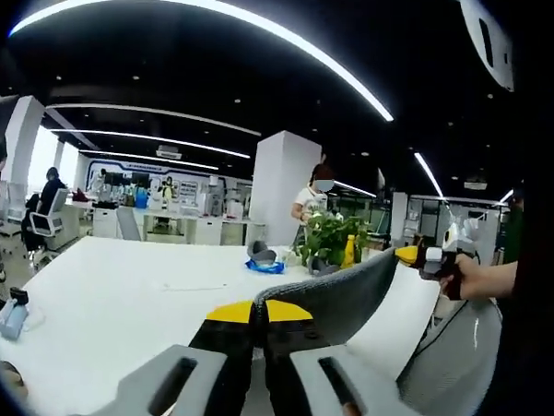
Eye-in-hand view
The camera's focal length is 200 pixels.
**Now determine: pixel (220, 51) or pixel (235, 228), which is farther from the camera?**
Pixel (235, 228).

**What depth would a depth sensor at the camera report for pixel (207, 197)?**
3.60 m.

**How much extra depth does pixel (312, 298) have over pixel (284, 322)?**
0.07 m.

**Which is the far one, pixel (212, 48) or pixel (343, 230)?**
Pixel (212, 48).

